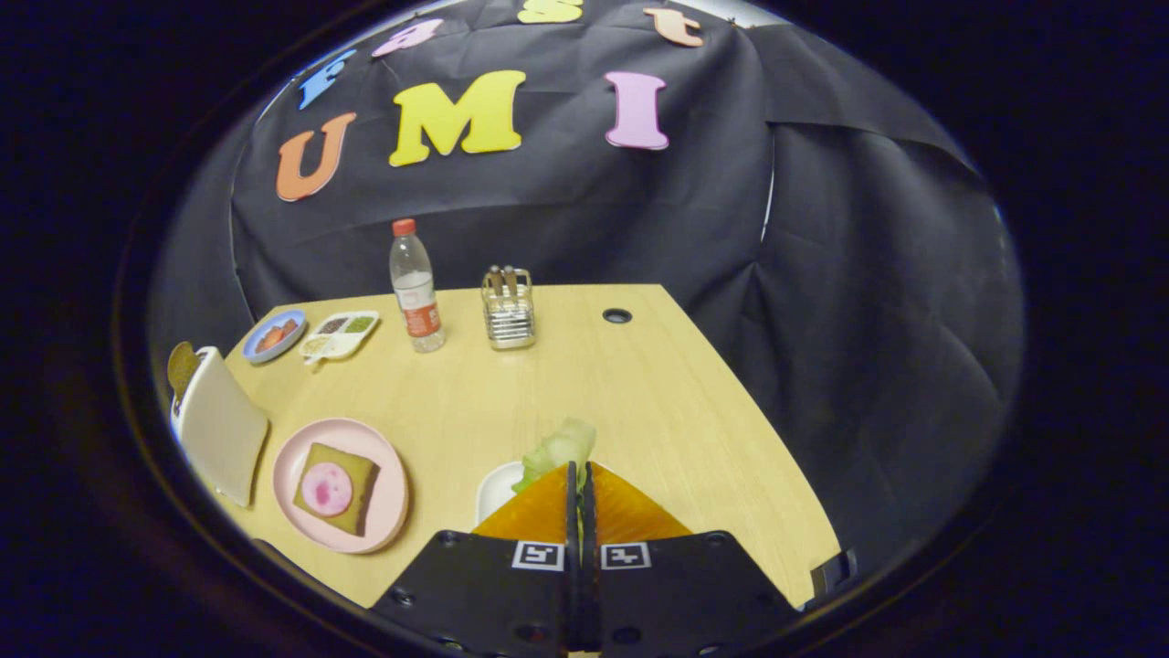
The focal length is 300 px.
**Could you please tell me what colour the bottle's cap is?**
The bottle's cap is red.

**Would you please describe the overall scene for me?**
A gripper with orange fingertips reaches over a light wooden table set with plates of food, a bottle, a toaster and a wire holder. Behind the table hangs a dark cloth backdrop decorated with large colourful letters.

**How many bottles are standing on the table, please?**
One bottle.

**How wide is the rack at [509, 311] where the fingers would close on it? (in inches)**
3.0 inches

